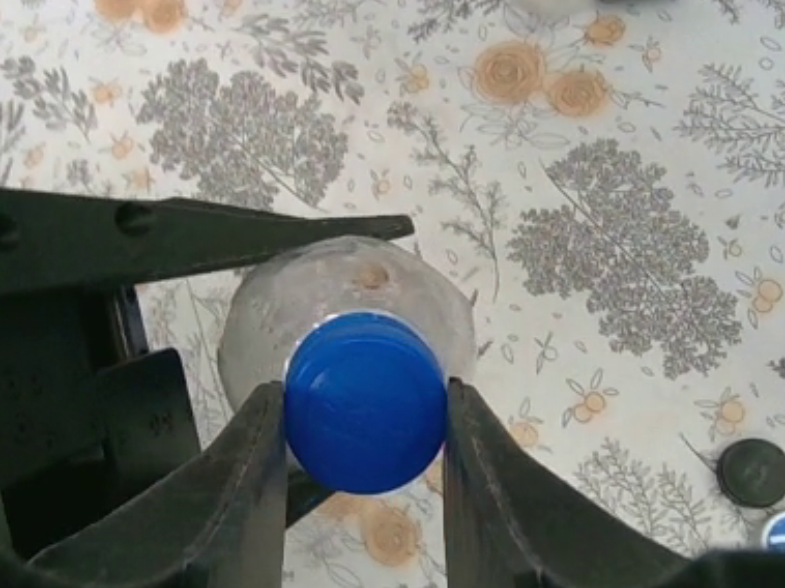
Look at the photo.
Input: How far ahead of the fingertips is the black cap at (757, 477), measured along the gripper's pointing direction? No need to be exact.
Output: Approx. 8 cm.
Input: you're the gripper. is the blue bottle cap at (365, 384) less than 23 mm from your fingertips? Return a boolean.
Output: True
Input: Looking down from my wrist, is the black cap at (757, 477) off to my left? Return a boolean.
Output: False
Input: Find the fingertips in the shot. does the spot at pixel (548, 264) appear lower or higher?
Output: Higher.
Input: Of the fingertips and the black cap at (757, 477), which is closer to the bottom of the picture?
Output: The black cap at (757, 477).
